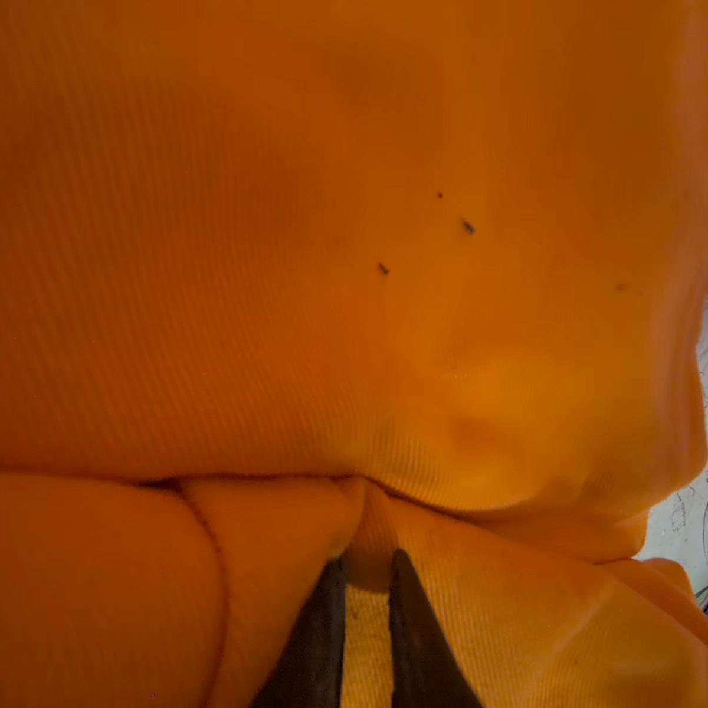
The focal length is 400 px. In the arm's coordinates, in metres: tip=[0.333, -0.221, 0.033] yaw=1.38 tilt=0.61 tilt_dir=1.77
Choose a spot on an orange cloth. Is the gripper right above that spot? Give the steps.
Orange cloth: at (313, 259)
Going straight down, the gripper lands at: (368, 571)
Error right in the picture ≈ -0.008 m
Error up in the picture ≈ 0.069 m
Picture right, in the arm's axes = (cos(yaw), sin(yaw)) = (cos(1.38), sin(1.38)) = (0.190, 0.982)
Picture up, in the arm's axes = (-sin(yaw), cos(yaw)) = (-0.982, 0.190)
Move = error right × picture right + error up × picture up = -0.008 × (0.190, 0.982) + 0.069 × (-0.982, 0.190) = (-0.069, 0.005) m
Goal = tip + move = (0.333, -0.221) + (-0.069, 0.005) = (0.264, -0.216) m
Distance to move = √((-0.069)² + 0.005²) = 0.069 m
Lined up (within 0.02 m)? 0.069 ≥ 0.02, so no
